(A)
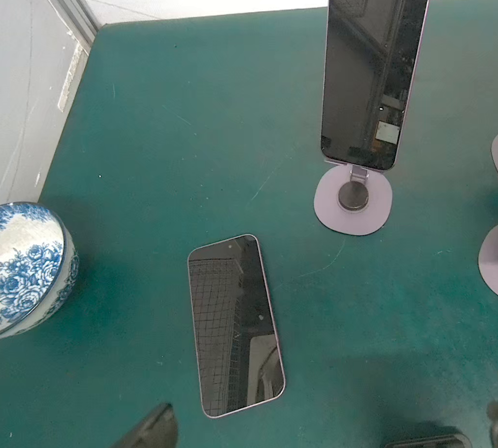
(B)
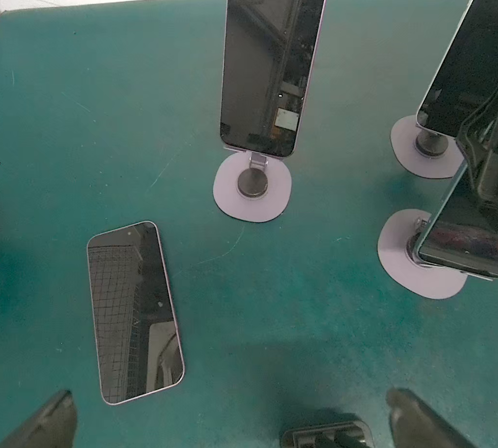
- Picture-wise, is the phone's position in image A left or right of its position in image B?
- right
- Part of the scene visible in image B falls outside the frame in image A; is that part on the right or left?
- right
